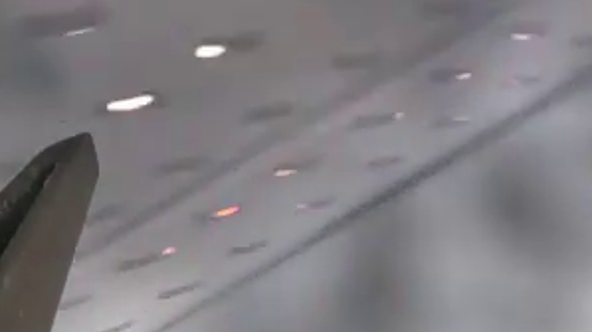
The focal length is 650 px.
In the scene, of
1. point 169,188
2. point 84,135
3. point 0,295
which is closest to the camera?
point 0,295

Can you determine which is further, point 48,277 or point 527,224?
point 527,224

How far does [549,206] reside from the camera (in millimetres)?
205

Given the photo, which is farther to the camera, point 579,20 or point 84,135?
point 579,20

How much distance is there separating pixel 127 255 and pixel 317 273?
0.202 feet

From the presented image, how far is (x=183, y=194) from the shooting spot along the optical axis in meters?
0.182

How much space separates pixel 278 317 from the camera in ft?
0.683

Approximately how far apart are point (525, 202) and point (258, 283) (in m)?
0.090

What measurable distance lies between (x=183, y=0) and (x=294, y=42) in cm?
3.2

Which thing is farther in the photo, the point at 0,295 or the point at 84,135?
the point at 84,135

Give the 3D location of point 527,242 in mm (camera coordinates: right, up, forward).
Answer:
(72, -24, 201)

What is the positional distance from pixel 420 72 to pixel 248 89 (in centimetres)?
5.3

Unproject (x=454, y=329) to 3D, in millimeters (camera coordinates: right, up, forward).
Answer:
(47, -49, 192)

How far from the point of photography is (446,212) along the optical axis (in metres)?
0.213

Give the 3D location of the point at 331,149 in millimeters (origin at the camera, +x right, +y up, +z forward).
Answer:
(11, 5, 196)

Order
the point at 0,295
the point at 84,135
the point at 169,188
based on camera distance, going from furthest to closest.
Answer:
the point at 169,188, the point at 84,135, the point at 0,295

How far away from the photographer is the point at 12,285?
9.0cm

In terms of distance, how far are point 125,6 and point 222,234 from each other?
88mm

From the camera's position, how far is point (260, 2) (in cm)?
14.7

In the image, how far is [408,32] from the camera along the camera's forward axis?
17.5 centimetres

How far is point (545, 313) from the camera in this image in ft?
0.618

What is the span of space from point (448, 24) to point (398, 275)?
7.8cm

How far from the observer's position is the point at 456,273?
201 millimetres
